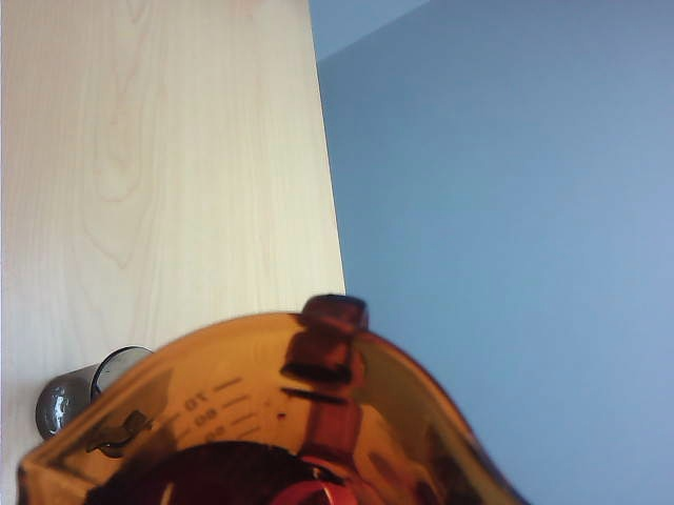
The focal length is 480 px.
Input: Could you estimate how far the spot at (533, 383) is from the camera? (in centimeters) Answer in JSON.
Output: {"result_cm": 147.9}
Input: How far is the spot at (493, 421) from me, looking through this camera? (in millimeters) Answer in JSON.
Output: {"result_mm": 1517}
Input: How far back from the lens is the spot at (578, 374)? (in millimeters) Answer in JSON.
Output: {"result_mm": 1422}
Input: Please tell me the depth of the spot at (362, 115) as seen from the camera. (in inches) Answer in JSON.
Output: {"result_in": 87.0}
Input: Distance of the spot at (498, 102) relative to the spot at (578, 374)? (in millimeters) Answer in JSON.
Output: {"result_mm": 1014}
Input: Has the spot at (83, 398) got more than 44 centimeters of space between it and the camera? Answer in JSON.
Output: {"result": false}
